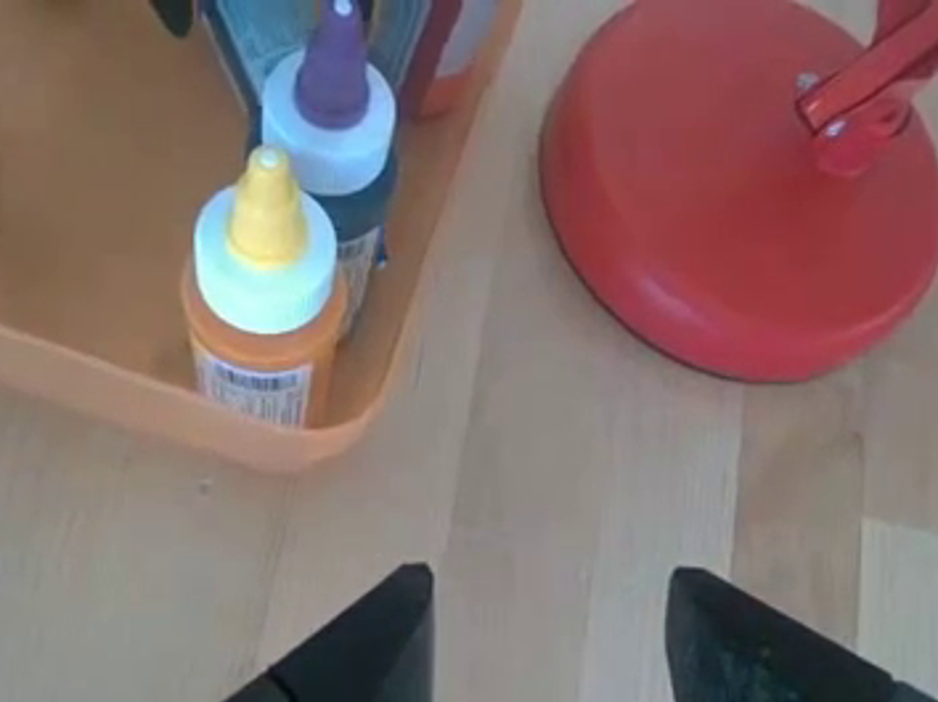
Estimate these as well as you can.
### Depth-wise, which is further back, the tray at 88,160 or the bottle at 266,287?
The tray.

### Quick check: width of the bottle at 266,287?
3.0 centimeters.

